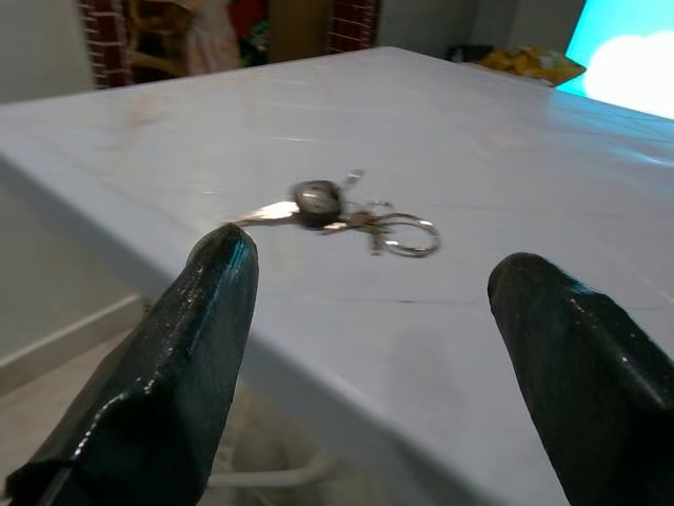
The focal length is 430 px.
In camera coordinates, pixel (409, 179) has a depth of 355 mm.
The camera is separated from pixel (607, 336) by 66 mm.
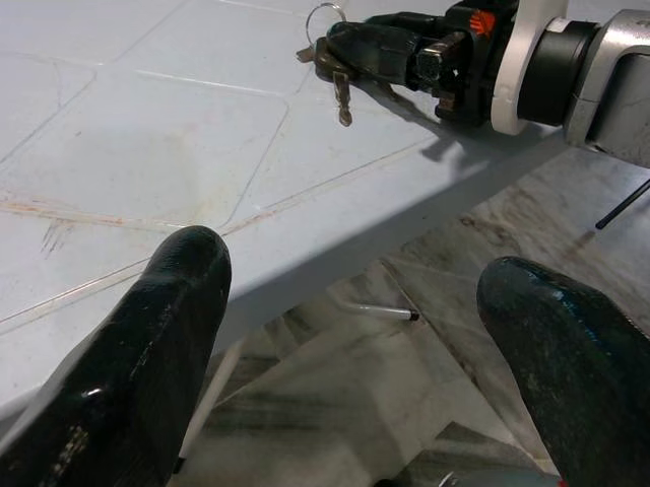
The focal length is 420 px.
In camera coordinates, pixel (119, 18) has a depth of 276 mm.
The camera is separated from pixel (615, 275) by 1156 mm.
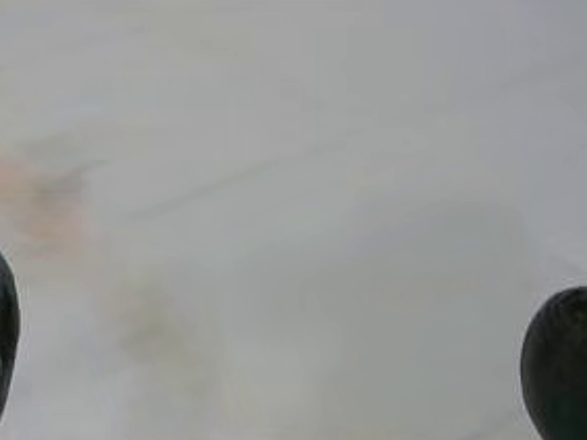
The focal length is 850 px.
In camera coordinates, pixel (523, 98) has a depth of 323 mm.
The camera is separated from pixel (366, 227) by 254 mm.
